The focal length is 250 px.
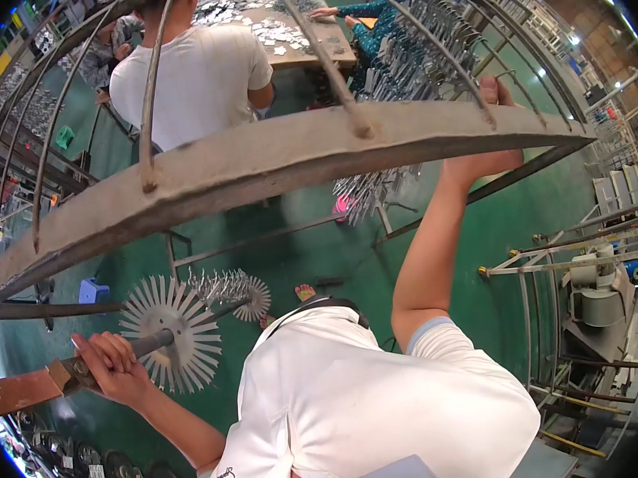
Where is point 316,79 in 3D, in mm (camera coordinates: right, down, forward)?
(-10, -970, 1269)

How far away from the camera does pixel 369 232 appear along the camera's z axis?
1627 millimetres

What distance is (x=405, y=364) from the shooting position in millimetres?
211

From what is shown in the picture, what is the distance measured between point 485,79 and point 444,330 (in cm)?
29.9

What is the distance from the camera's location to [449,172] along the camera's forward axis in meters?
0.251

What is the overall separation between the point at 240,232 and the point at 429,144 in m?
1.531

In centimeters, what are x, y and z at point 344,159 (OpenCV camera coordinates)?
(1.2, -3.6, 10.7)

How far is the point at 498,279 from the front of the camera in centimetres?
164.3

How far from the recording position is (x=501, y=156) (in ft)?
0.638

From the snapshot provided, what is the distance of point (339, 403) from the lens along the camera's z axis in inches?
7.46

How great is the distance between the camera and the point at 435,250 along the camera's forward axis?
300 millimetres

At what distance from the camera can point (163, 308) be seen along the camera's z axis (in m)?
0.342

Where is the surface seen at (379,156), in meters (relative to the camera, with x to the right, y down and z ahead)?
(0.030, -0.041, 0.114)

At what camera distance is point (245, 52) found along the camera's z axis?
0.448 m
